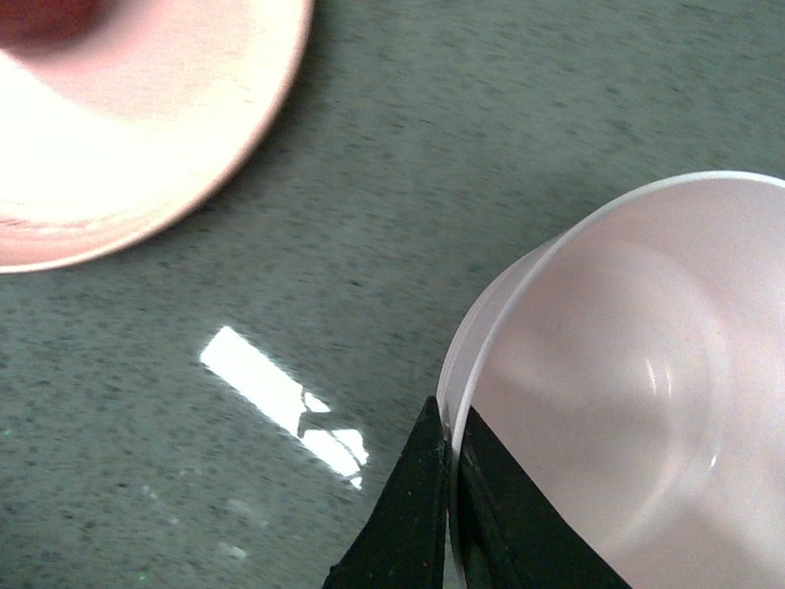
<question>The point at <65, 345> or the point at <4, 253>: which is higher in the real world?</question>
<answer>point at <4, 253></answer>
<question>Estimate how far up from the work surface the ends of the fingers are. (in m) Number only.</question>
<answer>0.093</answer>
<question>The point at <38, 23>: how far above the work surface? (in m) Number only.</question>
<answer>0.033</answer>
